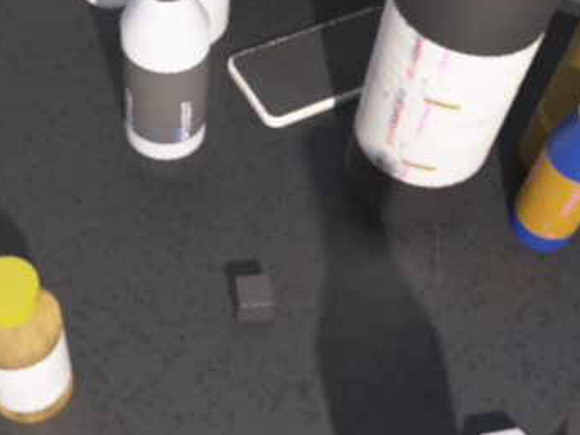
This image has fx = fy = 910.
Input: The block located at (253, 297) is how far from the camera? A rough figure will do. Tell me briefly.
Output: Roughly 0.53 m.
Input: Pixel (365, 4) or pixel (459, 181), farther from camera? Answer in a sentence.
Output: That's pixel (365, 4).
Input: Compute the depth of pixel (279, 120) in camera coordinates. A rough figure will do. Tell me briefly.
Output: Roughly 0.63 m from the viewpoint.
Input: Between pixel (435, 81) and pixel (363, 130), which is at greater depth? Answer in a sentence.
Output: Pixel (363, 130) is further.
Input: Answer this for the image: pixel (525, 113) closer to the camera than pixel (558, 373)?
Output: no
